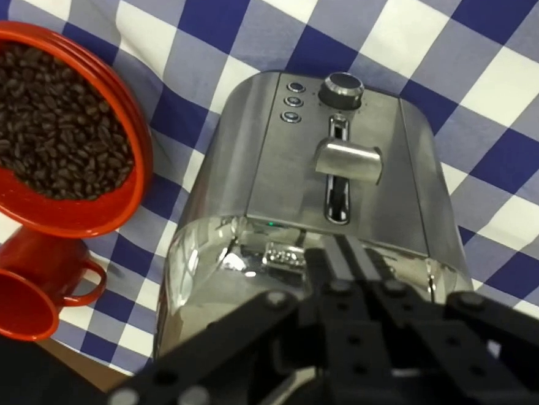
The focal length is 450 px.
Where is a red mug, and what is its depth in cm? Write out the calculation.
Location: (47, 266)
Endpoints: (0, 246), (58, 315)
Size in the image = √((58 - 0)² + (315 - 246)²) = 90 px
Physical size ≈ 8.1 cm
Depth = focal length · physical size / size in the image = 450 · 8.1 / 90 = 40.5 cm
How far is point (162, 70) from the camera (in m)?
0.330
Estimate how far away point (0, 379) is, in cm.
85.2
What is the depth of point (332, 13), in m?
0.288
